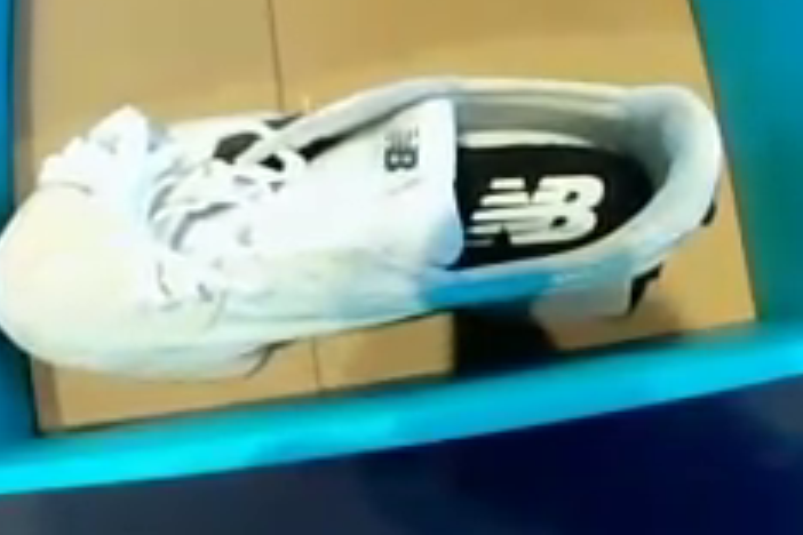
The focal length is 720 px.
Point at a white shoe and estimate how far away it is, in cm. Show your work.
Location: (176, 252)
Opposite edges: (343, 99), (365, 325)
Apparent size = √((365 - 343)² + (325 - 99)²) = 227 px
Physical size ≈ 7.3 cm
Distance = focal length × physical size / apparent size = 720 × 7.3 / 227 = 23.2 cm
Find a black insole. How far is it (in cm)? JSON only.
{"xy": [533, 200], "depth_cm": 28.0}
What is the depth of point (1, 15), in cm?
30.6
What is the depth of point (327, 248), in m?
0.213
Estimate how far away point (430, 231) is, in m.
0.202
